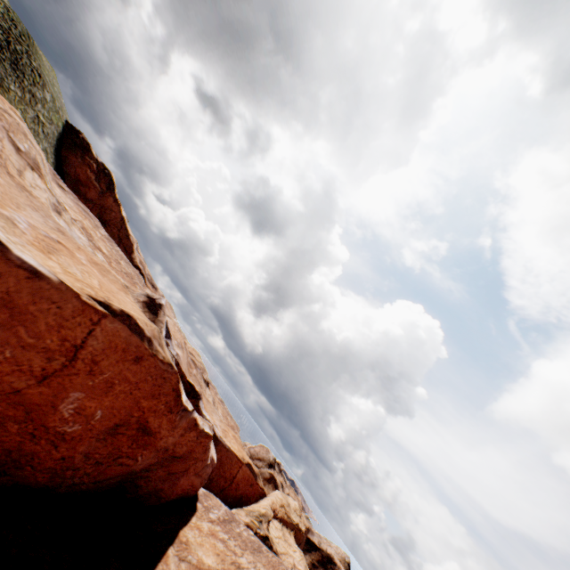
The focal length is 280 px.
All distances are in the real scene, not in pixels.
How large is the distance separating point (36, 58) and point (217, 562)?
2540 inches

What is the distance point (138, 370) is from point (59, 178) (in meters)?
34.6

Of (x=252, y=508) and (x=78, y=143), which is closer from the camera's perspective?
(x=252, y=508)

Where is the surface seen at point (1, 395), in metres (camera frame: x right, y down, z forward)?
(-9.39, 3.67, 9.43)

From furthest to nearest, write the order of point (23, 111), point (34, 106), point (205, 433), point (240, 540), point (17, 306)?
point (34, 106) > point (23, 111) > point (240, 540) > point (205, 433) > point (17, 306)

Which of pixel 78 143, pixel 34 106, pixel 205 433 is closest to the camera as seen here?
pixel 205 433

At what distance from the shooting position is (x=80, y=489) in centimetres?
1516

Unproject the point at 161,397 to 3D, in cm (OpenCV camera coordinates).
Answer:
(-593, 542, 1370)

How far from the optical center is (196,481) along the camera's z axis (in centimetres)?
2197

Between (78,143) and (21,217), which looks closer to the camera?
(21,217)

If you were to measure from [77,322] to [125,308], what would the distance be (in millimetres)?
1993

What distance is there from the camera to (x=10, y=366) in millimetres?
8984

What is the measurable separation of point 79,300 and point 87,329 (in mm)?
1151

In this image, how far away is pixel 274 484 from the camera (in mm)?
47469

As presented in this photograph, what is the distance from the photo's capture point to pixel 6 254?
7.65 metres

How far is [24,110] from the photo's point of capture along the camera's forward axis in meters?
35.9

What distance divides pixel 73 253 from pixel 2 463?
8.68 m

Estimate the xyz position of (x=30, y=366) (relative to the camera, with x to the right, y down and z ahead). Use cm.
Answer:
(-830, 266, 930)

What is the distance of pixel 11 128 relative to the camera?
15.9 meters

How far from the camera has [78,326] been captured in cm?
962

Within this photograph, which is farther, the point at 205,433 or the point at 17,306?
the point at 205,433

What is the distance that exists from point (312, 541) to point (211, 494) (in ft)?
89.2

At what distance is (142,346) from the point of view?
38.6 feet
